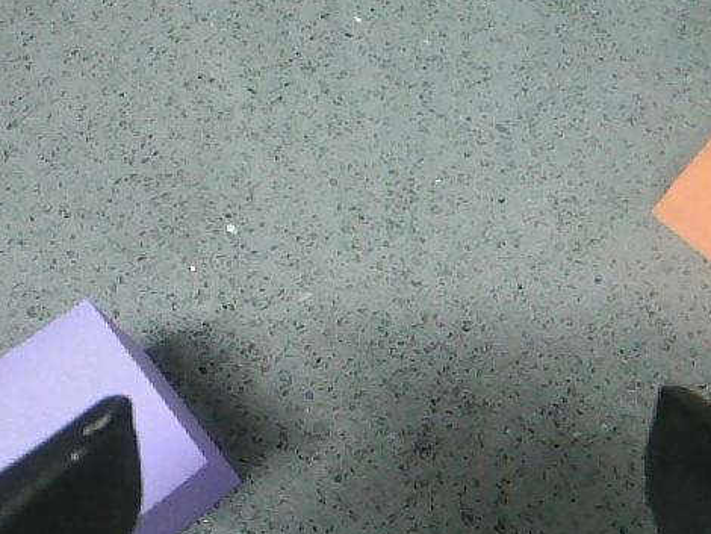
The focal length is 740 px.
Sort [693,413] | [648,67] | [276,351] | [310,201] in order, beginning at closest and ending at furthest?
[693,413], [276,351], [310,201], [648,67]

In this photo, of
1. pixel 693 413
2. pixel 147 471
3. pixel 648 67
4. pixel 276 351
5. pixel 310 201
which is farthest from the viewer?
pixel 648 67

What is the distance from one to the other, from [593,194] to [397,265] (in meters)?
0.086

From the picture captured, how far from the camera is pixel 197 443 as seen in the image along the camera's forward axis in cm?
20.6

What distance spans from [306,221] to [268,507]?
105 millimetres

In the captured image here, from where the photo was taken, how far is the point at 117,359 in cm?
21.2

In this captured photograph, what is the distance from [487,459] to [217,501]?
3.65 inches

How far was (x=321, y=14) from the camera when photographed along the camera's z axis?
32.6cm

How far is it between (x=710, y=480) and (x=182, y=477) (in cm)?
14.6

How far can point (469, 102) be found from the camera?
311mm

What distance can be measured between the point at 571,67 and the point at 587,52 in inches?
0.45

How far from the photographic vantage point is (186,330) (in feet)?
0.909

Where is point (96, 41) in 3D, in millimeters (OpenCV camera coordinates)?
(-109, -95, 321)

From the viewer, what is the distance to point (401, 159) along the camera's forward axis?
0.302 m

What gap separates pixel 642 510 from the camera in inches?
10.03

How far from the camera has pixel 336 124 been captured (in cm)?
30.7

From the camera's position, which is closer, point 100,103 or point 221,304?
point 221,304

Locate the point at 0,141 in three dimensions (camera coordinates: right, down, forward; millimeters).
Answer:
(-140, -50, 304)

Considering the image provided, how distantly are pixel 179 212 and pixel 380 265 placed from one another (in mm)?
81

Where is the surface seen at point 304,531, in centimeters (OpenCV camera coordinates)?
(-1.7, 8.8, 25.3)

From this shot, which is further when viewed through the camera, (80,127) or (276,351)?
(80,127)

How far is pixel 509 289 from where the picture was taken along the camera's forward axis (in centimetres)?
28.2
